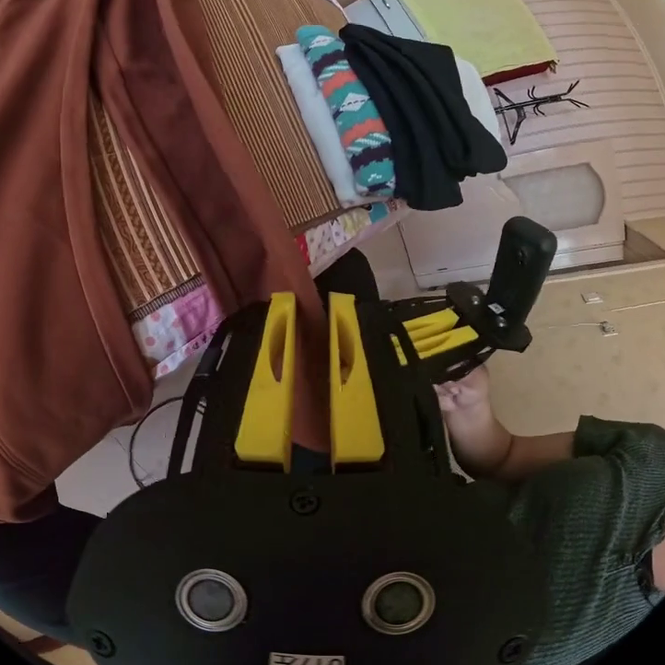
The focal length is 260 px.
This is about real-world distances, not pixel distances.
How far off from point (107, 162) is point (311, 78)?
0.503 m

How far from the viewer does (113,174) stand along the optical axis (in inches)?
7.41

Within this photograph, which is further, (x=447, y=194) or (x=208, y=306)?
(x=447, y=194)

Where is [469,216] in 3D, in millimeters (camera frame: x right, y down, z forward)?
(1498, -1197, 2408)

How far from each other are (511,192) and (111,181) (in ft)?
10.259

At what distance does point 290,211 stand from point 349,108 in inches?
10.86

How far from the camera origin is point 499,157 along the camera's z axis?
1.578 ft

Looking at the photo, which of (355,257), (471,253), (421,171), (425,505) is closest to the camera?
(425,505)

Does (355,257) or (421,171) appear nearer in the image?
(421,171)

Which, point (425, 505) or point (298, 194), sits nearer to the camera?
point (425, 505)

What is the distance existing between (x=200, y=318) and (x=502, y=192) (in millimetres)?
2995

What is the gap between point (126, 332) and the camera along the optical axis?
210 millimetres

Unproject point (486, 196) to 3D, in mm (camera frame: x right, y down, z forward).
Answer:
(1644, -1357, 2206)

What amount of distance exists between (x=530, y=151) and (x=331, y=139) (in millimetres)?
2715

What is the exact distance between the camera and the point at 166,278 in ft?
0.821

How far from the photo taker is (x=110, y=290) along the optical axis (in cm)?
19.4

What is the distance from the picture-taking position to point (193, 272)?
0.900 feet

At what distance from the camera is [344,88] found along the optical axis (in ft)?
1.285

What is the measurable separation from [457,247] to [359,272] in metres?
2.544

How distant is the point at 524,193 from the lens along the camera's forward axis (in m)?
2.072

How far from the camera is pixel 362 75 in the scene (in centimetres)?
36.6

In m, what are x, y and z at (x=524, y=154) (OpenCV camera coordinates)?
(1.997, -1.704, 1.801)

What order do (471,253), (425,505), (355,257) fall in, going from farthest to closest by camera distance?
(471,253)
(355,257)
(425,505)
